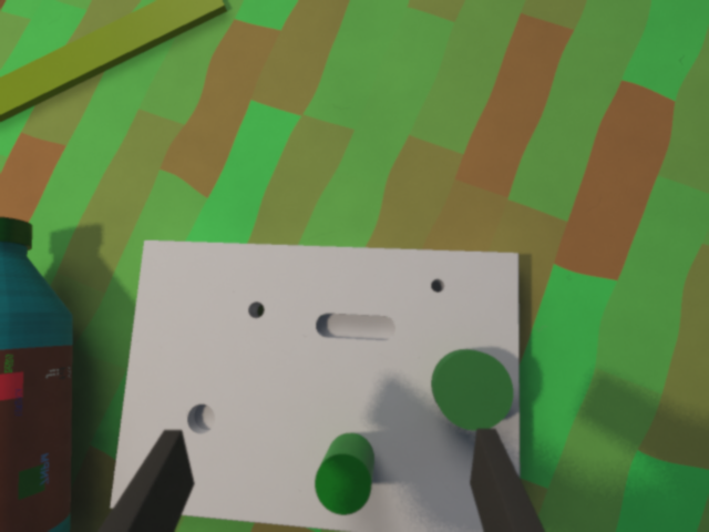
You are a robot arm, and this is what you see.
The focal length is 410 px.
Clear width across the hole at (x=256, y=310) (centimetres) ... 0.9 centimetres
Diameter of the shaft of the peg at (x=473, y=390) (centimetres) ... 3.6 centimetres
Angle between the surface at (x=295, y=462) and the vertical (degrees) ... 90°
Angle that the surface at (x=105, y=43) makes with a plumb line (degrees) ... 90°
